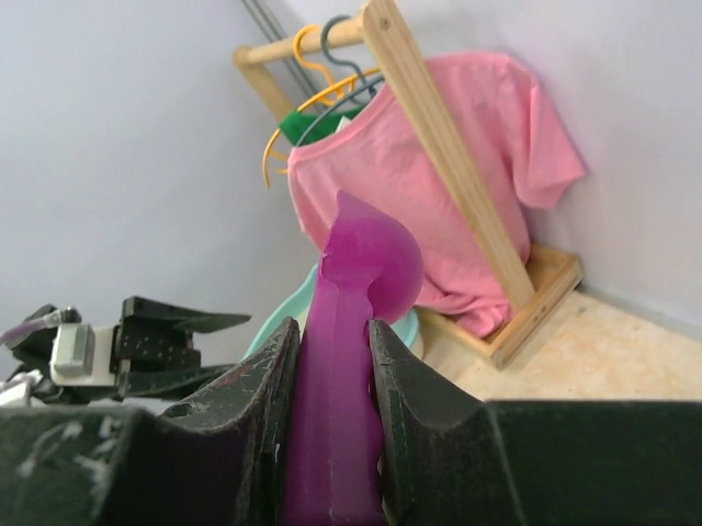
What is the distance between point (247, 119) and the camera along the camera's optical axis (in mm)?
969

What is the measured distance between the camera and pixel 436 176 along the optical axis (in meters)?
0.651

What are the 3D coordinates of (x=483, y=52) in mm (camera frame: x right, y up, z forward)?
(163, 265, 526)

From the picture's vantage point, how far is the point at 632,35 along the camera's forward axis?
0.411 metres

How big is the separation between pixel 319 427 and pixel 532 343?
723 mm

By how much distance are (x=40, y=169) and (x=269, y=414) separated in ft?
3.159

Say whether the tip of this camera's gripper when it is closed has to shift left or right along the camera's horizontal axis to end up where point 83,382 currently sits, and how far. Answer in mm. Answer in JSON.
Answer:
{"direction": "left", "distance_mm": 240}

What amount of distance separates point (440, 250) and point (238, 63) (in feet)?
1.878

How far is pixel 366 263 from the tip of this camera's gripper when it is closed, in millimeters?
39

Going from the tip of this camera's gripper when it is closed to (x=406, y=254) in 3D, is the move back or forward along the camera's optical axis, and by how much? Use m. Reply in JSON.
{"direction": "forward", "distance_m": 0.044}

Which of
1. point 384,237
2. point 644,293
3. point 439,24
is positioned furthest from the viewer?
point 644,293

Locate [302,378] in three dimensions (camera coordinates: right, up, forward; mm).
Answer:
(-13, -31, 118)

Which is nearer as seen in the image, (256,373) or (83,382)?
(256,373)

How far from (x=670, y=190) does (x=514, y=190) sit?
0.214 meters

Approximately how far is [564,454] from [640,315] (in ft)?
2.569

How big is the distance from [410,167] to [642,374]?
453mm

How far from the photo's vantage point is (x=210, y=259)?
103.0 cm

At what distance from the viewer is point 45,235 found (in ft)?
2.781

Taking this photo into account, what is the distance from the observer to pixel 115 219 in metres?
0.901

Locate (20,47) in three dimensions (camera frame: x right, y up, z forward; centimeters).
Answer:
(-57.7, 38.3, 74.4)

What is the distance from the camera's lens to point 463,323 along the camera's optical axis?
80.7 cm

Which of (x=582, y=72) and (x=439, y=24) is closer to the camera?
(x=582, y=72)

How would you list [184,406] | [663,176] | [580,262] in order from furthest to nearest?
[580,262], [663,176], [184,406]

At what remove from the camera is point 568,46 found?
1.541ft

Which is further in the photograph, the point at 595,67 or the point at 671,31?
the point at 595,67

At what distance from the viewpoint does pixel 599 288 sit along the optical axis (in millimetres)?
741

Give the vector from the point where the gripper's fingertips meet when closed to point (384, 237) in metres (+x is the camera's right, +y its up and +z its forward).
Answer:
(0.019, 0.033, 0.041)
